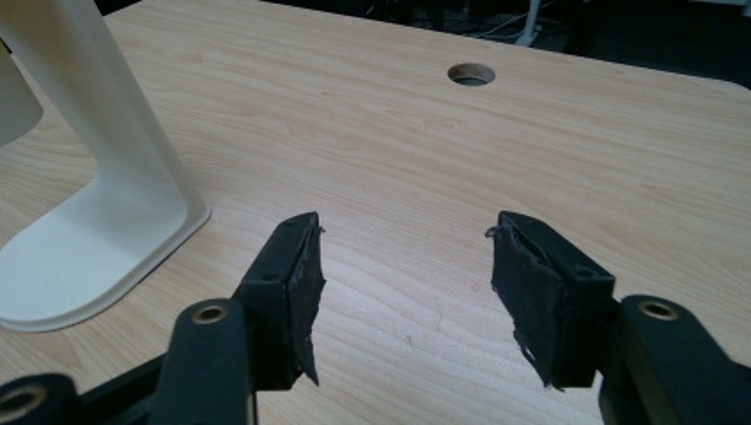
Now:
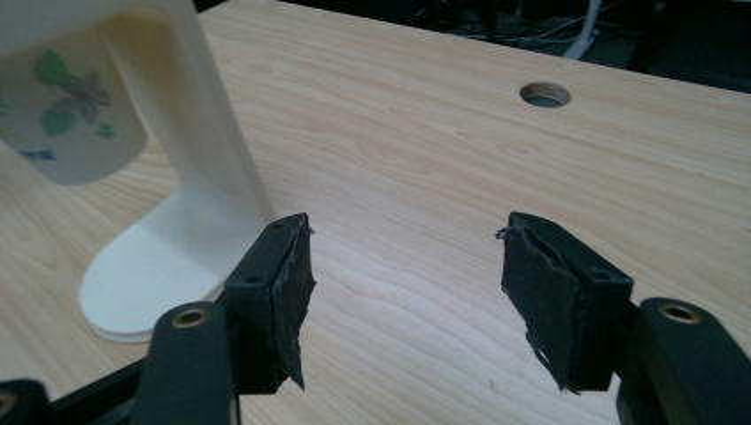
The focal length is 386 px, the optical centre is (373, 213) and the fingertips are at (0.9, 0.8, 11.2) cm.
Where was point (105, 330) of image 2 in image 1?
[9, 320]
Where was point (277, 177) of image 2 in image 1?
[205, 161]
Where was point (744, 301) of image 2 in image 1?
[639, 248]
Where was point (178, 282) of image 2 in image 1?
[94, 268]
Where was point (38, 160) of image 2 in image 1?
out of view
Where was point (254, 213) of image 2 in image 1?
[176, 196]
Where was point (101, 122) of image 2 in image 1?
out of view
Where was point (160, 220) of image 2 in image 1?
[77, 208]
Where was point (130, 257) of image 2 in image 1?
[42, 246]
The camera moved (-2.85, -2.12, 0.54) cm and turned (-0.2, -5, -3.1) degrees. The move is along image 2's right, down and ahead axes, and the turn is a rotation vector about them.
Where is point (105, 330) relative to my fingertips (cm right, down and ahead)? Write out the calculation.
In image 1: (9, 320)
Lens distortion: small
Corrected for the turn = (9, 320) rotated by (0.2, 5, 3.1) degrees = (64, 293)
Shift in x = 64 - 105 = -41 px
Pixels from centre = 64 - 373 = -309 px
Depth = (focal length * move right - pixels from centre * move ahead) / shift = (386 * (-2.85) - (-309) * 0.54) / (-41) = (-1100.1 - (-166.86)) / (-41) = -933.24 / (-41) = 22.8 cm
Right of the camera ~ -16.1 cm
Down from the camera ~ 7.0 cm
Offset = (right, down, depth) - fingertips = (-16.1, 7.0, 22.8) - (0.9, 0.8, 11.2) = (-17.0, 6.2, 11.6) cm
Is that point where the fingertips would close? no
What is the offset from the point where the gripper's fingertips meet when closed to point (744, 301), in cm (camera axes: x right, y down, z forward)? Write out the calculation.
In image 1: (639, 248)
Lens distortion: small
Corrected for the turn = (639, 248) rotated by (0.2, 5, 3.1) degrees = (689, 265)
Shift in x = 689 - 744 = -55 px
Pixels from centre = 689 - 373 = 316 px
Depth = (focal length * move right - pixels from centre * move ahead) / shift = (386 * (-2.85) - 316 * 0.54) / (-55) = (-1100.1 - 170.64) / (-55) = -1270.74 / (-55) = 23.1 cm
Right of the camera ~ 22.4 cm
Down from the camera ~ 5.3 cm
Offset = (right, down, depth) - fingertips = (22.4, 5.3, 23.1) - (0.9, 0.8, 11.2) = (21.5, 4.5, 11.9) cm
Is that point where the fingertips would close? no
